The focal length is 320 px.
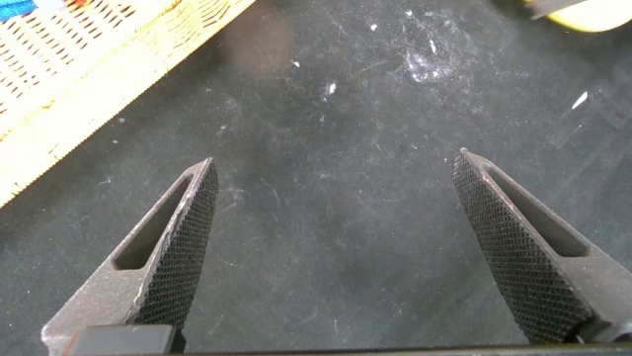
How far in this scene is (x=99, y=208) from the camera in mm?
241

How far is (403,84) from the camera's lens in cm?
27.6

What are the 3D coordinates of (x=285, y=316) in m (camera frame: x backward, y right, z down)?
(-0.248, -0.018, 0.109)

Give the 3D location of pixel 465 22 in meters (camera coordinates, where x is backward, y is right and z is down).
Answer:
(-0.288, 0.142, -0.140)

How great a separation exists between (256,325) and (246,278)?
3.7cm

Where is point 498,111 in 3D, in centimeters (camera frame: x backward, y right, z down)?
(-28.2, 16.8, -5.8)

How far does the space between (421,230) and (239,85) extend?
0.629 feet

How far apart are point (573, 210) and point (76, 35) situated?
436 mm

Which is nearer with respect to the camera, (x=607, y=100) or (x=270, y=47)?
(x=270, y=47)

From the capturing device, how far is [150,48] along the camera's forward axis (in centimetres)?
22.0

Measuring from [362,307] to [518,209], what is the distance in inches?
7.53

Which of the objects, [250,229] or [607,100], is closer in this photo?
[250,229]

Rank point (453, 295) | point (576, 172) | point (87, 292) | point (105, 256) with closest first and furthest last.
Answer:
point (87, 292), point (105, 256), point (453, 295), point (576, 172)

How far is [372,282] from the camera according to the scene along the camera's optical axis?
25.7cm

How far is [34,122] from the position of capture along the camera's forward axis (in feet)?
0.627

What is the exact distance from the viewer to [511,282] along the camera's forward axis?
3.42 inches

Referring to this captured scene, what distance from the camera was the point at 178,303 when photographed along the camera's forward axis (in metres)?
0.085

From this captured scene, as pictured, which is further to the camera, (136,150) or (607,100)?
(607,100)

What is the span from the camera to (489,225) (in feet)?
0.314

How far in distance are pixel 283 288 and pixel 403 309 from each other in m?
0.098

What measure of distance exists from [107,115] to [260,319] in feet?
0.642

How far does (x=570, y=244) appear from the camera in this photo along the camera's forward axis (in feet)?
0.252

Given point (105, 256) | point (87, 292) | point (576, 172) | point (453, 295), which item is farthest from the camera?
point (576, 172)
